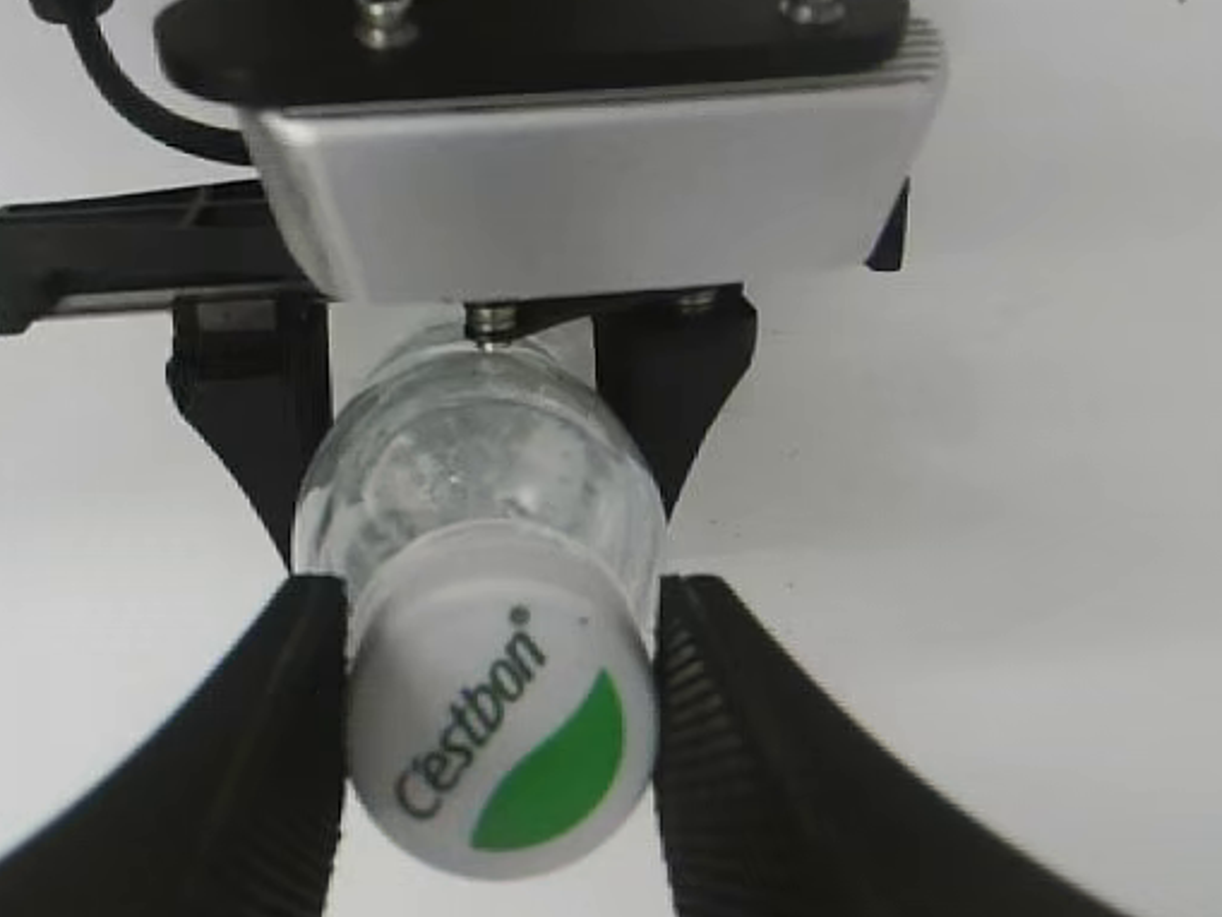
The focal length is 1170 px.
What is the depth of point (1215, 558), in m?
0.30
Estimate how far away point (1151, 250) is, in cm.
29.0
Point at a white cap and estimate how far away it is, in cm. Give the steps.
Location: (502, 726)
Edge pixels: (502, 524), (502, 877)
Span in pixels = 877 - 524 = 353 px
True span ≈ 3.5 cm
Distance from the camera = focal length × true span / span in pixels = 1170 × 3.5 / 353 = 11.6 cm
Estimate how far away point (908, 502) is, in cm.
29.7
